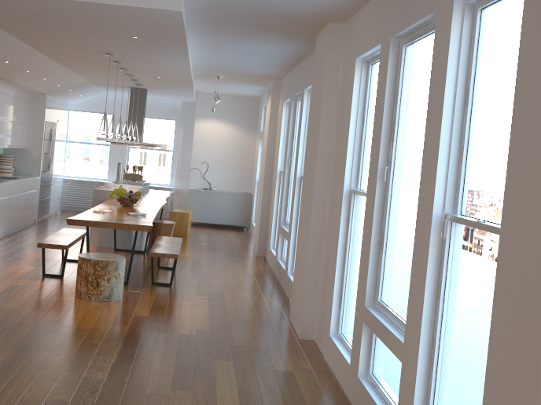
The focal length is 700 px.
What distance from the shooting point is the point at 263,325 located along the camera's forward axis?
6.37 meters

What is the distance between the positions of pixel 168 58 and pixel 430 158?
4.94 metres

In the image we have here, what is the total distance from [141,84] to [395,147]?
7.71m

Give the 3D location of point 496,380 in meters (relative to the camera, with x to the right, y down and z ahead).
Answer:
(0.79, 0.62, 2.50)

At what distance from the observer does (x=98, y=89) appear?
13067mm

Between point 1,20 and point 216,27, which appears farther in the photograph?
point 216,27

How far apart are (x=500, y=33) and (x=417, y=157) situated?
998 millimetres

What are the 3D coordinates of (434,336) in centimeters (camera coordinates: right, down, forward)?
(76, 62, 332)

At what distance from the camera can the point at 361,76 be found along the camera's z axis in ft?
17.3

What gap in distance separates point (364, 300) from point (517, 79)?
2.22m

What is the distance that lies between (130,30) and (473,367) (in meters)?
4.31

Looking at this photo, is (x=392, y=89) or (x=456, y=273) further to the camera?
(x=392, y=89)

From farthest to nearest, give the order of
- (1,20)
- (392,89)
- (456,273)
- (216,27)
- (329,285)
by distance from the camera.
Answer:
(216,27) → (1,20) → (329,285) → (392,89) → (456,273)

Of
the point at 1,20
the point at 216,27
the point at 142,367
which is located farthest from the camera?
the point at 216,27

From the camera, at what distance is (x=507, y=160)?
254 centimetres

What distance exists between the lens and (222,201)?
14091 mm

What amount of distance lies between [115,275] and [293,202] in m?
2.33

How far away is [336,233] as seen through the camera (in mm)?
5483

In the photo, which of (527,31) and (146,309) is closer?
(527,31)

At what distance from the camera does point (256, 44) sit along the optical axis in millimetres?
7339

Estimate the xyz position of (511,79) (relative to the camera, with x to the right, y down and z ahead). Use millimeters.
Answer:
(969, -496, 2833)

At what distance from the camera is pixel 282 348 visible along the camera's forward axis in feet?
18.6

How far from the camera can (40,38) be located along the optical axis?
23.0ft
